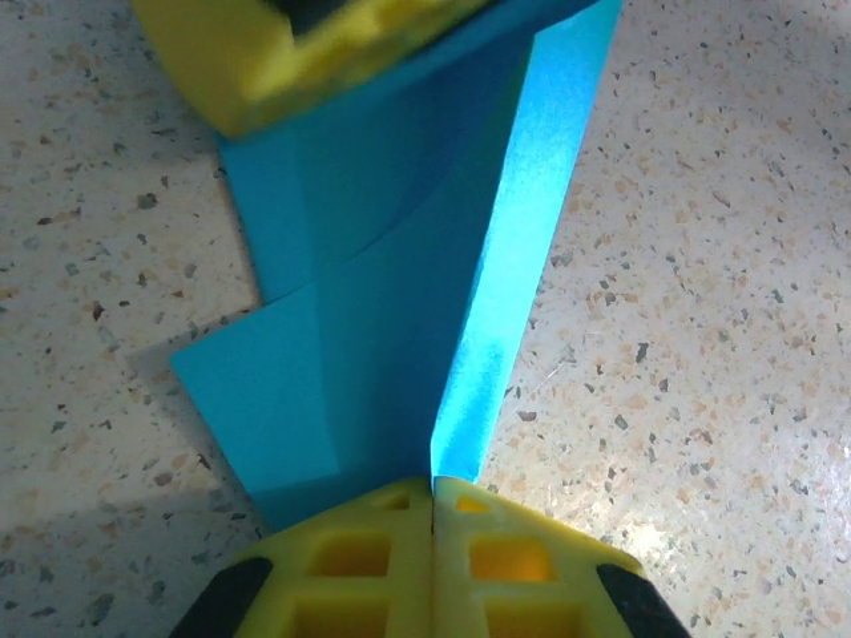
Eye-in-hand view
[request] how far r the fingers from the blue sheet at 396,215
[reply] Approximately 6 cm.
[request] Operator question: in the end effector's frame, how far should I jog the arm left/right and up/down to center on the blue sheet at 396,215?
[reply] 1 cm left, 4 cm up.
